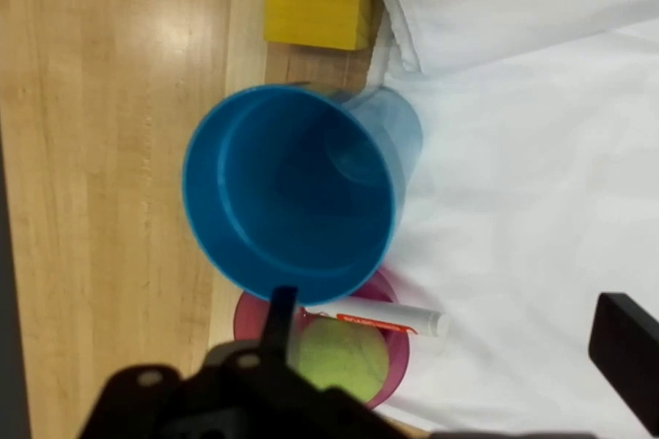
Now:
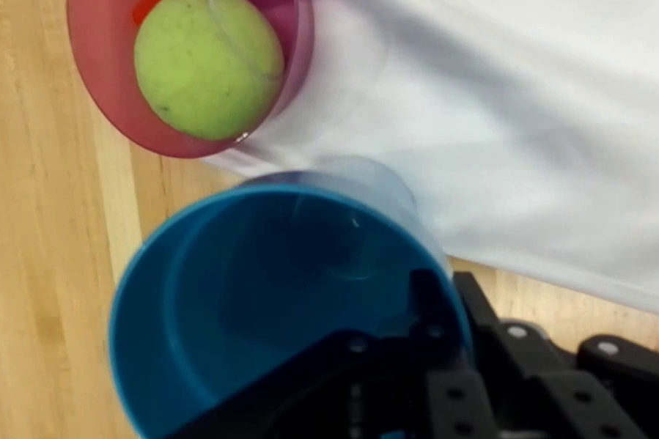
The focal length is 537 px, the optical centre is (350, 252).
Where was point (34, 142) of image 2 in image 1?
[153, 268]
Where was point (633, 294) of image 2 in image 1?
out of view
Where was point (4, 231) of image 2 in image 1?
[104, 319]
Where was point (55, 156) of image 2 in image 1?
[171, 283]
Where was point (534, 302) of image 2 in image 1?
out of view
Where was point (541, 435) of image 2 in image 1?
on the gripper
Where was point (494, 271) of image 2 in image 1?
out of view
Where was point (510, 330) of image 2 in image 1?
on the gripper
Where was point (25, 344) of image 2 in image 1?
hidden
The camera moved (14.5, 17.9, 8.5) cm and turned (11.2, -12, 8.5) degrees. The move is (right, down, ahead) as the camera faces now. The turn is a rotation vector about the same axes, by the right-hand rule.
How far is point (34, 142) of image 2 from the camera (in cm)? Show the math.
Same point in image 1: (153, 268)
Lens distortion: small
Corrected for the turn = (153, 268) rotated by (-11.2, 12, -8.5) degrees = (281, 392)
Disparity in y = 392 - 142 = 250 px
Pixels from centre = 392 - 252 = 140 px
Depth = (focal length * move down - pixels from centre * move ahead) / disparity = (537 * 17.9 - 140 * 8.5) / 250 = (9612.3 - 1190) / 250 = 8422.3 / 250 = 33.7 cm
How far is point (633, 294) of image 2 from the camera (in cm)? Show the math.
Same point in image 1: out of view, so can't triangulate
Depth by eye ~ 23.8 cm
